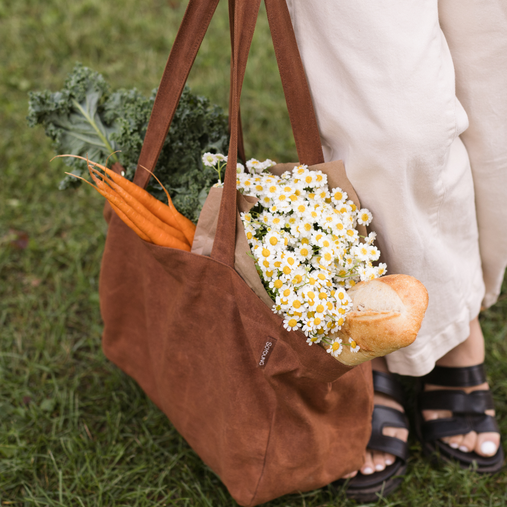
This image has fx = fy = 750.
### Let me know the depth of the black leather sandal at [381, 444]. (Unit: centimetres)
I'd say 101.0 cm.

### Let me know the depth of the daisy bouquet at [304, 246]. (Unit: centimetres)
I'd say 81.5 cm.

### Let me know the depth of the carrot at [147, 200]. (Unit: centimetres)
I'd say 89.5 cm.

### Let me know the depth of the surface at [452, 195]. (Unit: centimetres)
I'd say 89.2 cm.

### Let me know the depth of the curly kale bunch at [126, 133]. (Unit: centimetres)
I'd say 96.1 cm.

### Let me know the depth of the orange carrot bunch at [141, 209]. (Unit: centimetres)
I'd say 87.1 cm.

